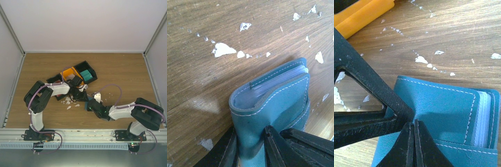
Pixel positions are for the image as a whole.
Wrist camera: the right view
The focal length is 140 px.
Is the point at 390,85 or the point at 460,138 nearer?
the point at 460,138

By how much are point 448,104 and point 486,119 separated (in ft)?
0.085

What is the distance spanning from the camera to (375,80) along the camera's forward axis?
0.077m

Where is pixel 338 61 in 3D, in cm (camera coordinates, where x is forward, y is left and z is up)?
(6.2, 3.7, 1.0)

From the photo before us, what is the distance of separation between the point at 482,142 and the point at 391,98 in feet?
0.208

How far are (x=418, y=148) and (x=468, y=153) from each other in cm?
3.7

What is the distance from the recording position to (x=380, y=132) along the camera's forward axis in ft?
0.277

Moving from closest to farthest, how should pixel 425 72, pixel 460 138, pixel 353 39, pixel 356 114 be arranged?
pixel 460 138 < pixel 356 114 < pixel 425 72 < pixel 353 39

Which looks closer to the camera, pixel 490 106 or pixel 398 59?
pixel 490 106

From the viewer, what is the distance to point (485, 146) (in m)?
0.086

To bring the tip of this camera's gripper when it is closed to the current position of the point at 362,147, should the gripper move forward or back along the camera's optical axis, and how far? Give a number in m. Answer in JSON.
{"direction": "forward", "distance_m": 0.030}

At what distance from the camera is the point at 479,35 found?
0.126 meters

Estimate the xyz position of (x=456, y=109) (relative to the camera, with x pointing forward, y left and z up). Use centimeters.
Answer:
(9.3, -2.7, -1.8)

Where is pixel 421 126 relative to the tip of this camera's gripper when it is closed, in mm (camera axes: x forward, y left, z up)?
(-11, -4, 7)

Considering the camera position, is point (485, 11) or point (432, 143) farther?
point (485, 11)

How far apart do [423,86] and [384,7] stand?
4.64 inches

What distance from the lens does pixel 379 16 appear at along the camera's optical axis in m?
0.180

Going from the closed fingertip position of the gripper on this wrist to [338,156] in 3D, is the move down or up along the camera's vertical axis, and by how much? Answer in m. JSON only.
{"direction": "down", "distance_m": 0.038}

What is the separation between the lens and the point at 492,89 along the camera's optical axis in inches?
4.10

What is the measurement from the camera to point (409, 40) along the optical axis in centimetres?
15.0

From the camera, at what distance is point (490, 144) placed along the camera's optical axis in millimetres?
86

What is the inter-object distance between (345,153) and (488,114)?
0.131m

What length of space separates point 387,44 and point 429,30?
1.97 inches

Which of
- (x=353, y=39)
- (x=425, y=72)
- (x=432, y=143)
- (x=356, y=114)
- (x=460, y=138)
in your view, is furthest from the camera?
(x=353, y=39)

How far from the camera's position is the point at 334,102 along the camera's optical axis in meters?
0.155

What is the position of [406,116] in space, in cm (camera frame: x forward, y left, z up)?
(9.6, 0.8, -2.3)

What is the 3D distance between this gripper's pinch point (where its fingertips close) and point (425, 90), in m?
0.031
